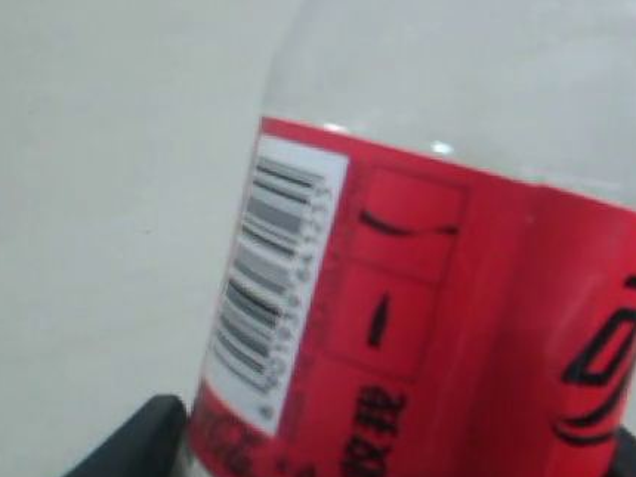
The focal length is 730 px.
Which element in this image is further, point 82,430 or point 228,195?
point 228,195

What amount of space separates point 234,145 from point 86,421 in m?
0.181

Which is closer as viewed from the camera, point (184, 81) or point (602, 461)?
point (602, 461)

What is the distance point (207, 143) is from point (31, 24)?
131 mm

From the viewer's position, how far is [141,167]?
44.3 centimetres

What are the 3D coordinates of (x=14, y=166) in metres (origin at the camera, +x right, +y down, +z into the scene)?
(-0.172, -0.041, 0.433)

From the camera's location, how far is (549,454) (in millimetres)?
79

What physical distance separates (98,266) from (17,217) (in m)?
0.053

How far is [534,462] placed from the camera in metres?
0.079

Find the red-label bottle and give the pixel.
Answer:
(445, 358)

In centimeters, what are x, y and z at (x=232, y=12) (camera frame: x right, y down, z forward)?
(-5.6, -15.0, 49.3)

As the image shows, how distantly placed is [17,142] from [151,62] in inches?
3.70

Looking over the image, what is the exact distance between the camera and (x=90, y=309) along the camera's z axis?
40.8cm

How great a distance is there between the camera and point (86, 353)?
1.311 feet

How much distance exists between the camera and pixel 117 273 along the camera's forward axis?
0.417 metres

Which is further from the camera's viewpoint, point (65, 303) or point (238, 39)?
point (238, 39)

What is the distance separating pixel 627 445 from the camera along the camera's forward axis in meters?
0.096

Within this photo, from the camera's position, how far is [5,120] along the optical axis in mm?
442
